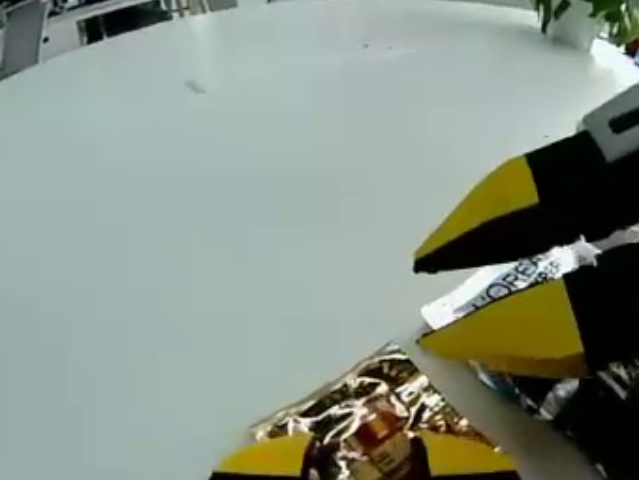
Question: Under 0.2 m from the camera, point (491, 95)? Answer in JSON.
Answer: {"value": false}

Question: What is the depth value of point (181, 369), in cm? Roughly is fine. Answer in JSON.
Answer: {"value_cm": 14}

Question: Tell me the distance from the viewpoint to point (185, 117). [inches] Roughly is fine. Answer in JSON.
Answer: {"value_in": 13}

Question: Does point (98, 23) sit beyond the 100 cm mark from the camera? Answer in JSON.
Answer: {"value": true}

